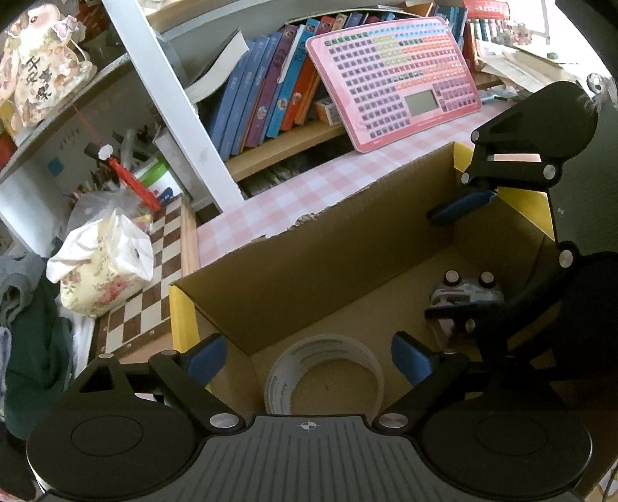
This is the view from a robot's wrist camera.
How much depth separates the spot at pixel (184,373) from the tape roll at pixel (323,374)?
The tape roll at pixel (323,374) is 145 mm farther back.
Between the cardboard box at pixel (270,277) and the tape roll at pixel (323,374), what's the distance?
It comes to 92 mm.
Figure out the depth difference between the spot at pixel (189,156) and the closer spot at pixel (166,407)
The spot at pixel (189,156) sits 303 mm further back.
